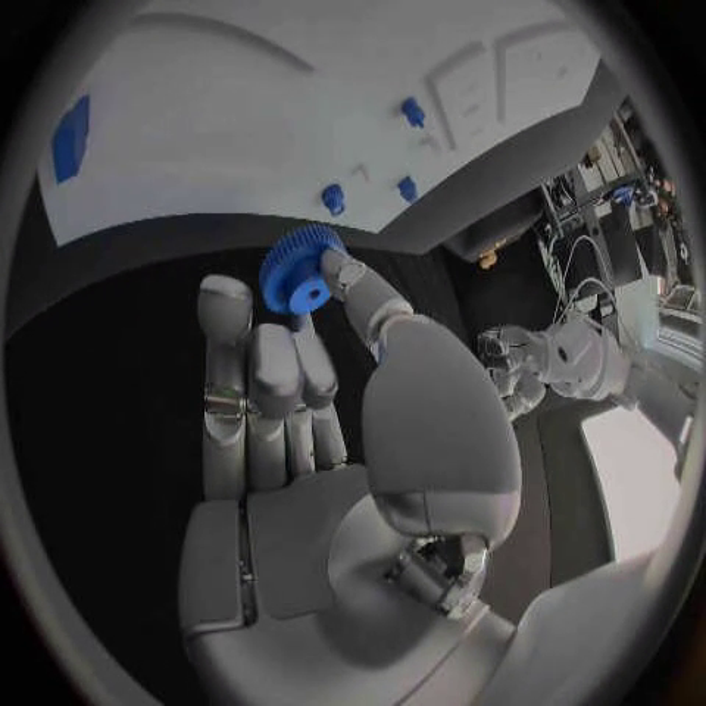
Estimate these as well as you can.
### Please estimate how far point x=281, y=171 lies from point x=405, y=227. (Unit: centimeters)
About 30.6 cm.

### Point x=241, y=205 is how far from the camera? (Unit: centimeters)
About 13.8 cm.

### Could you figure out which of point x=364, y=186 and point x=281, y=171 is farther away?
Point x=364, y=186.

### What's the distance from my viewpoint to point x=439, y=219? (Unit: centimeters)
About 39.2 cm.

